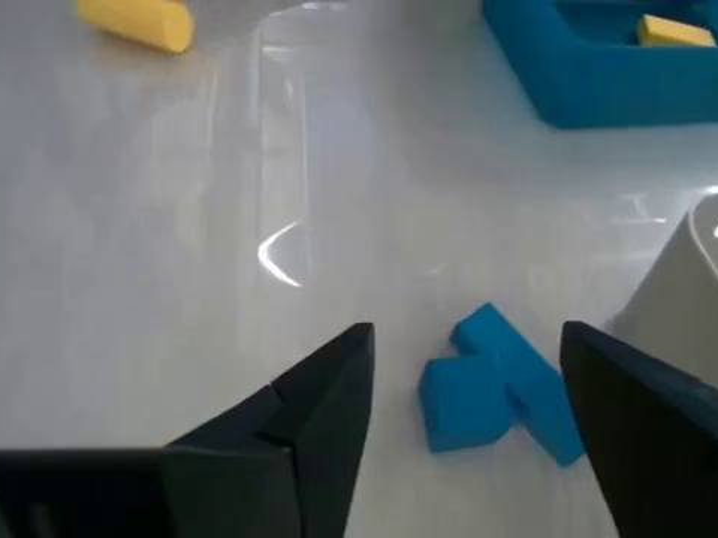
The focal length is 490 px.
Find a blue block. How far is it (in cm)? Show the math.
Position in the image: (537, 396)
Edge pixels: (533, 380), (559, 463)
Size in pixels = √((559 - 533)² + (463 - 380)²) = 87 px
Real size ≈ 3.4 cm
Depth = focal length × real size / size in pixels = 490 × 3.4 / 87 = 19.1 cm
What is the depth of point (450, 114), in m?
0.324
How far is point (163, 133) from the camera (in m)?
0.275
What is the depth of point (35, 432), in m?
0.180
